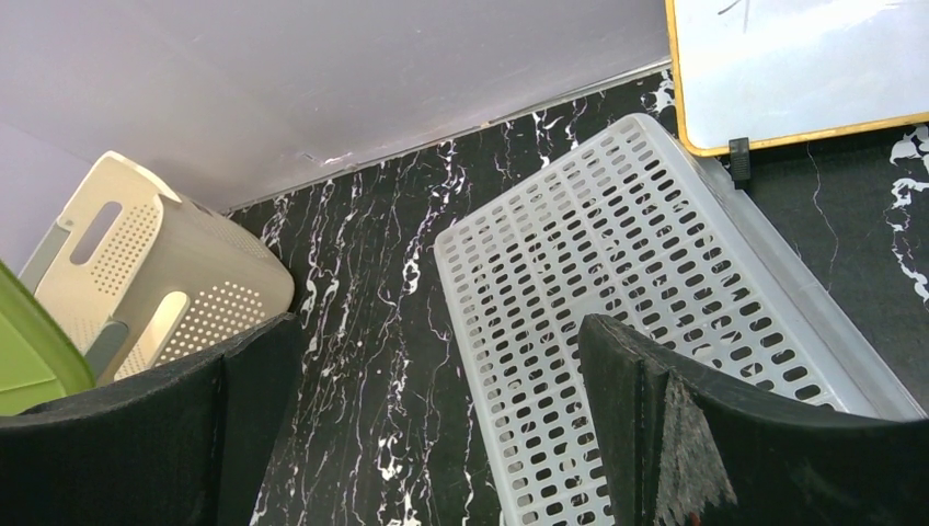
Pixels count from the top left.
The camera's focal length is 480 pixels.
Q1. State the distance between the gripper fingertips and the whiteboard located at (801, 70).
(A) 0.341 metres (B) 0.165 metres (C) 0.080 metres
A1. (A) 0.341 metres

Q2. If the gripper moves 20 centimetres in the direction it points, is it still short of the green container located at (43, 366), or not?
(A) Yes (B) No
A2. (B) No

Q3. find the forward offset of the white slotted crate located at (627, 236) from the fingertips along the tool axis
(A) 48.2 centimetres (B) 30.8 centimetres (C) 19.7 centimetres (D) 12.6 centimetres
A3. (D) 12.6 centimetres

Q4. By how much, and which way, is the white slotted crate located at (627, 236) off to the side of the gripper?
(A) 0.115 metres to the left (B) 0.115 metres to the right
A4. (B) 0.115 metres to the right

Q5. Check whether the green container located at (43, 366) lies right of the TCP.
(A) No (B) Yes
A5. (A) No

